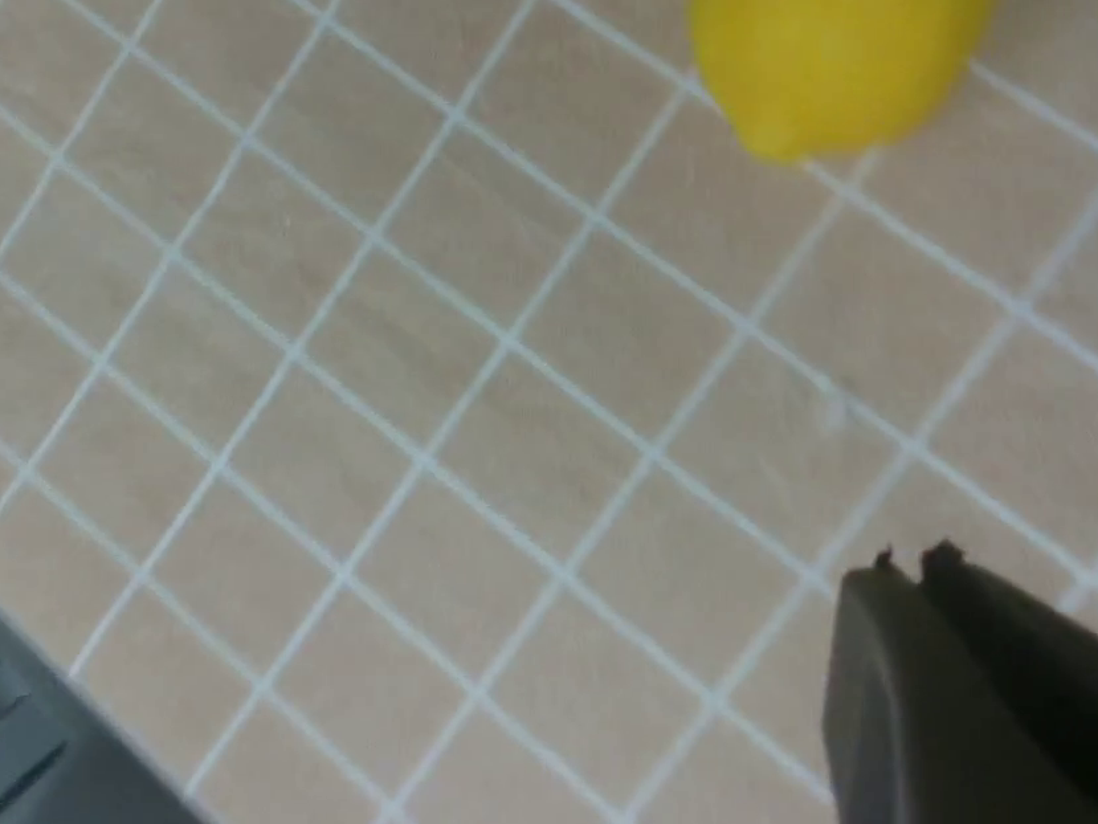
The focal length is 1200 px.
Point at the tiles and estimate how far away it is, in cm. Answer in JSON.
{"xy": [366, 335], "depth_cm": 34.1}
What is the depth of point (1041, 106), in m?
0.29
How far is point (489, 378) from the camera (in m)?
0.33
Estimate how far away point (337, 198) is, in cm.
34.6
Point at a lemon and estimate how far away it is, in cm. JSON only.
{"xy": [844, 3], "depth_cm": 25.2}
